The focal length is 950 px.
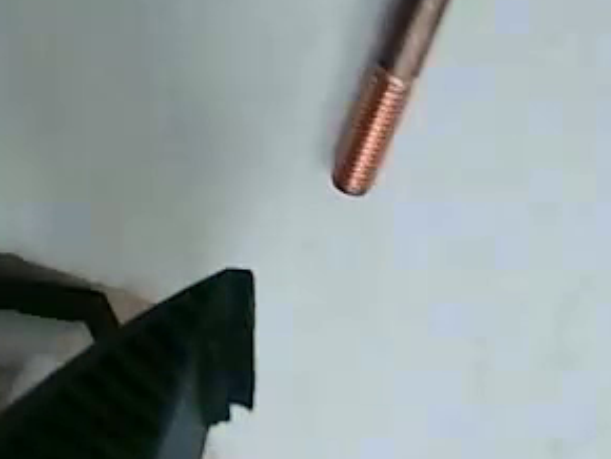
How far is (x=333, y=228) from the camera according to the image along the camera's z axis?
0.21 metres

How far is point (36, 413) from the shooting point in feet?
0.34

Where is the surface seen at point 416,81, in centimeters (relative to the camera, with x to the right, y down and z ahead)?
(2.2, -3.0, 19.1)

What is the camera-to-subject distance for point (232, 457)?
237mm

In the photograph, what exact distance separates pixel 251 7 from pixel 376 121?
1.34 inches

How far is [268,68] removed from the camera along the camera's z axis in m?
0.19

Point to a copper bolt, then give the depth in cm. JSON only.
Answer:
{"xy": [420, 22], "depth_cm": 18.0}

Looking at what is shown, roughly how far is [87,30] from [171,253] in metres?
0.05

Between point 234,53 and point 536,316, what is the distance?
9.2cm

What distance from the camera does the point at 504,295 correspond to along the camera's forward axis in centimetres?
21.8

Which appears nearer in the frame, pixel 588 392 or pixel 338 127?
pixel 338 127

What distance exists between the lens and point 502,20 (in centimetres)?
18.9

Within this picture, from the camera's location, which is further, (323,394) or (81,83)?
(323,394)

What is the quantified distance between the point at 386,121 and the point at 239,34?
0.04 metres

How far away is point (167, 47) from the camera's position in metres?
0.19

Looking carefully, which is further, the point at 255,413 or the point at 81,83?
the point at 255,413

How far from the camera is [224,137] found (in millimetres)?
200

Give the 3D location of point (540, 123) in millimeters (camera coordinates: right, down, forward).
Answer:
(50, -23, 199)
